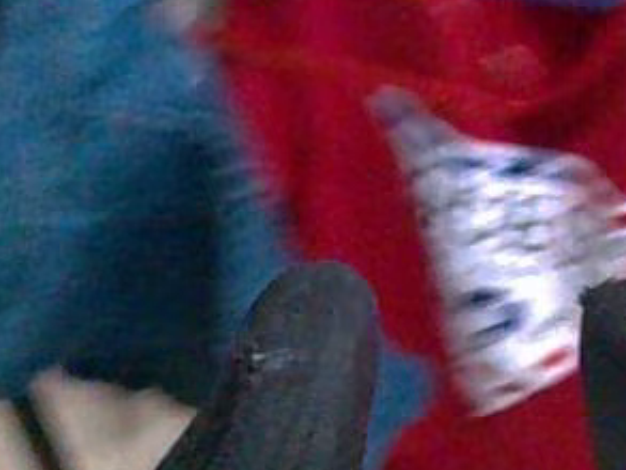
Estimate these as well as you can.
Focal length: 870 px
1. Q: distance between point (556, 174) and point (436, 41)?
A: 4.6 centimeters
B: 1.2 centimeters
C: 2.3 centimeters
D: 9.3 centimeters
D
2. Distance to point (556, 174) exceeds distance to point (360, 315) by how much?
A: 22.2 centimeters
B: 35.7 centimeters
B
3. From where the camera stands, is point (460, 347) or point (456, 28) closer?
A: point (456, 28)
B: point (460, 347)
A
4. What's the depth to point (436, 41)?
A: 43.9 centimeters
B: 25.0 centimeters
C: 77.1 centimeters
A
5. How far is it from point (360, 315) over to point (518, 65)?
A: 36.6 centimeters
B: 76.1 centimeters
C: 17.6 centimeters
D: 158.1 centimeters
A
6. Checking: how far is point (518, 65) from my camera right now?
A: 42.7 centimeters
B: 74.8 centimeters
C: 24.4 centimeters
A
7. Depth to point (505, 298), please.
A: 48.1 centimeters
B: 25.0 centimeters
A
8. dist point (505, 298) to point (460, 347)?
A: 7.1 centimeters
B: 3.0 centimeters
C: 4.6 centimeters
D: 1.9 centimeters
C
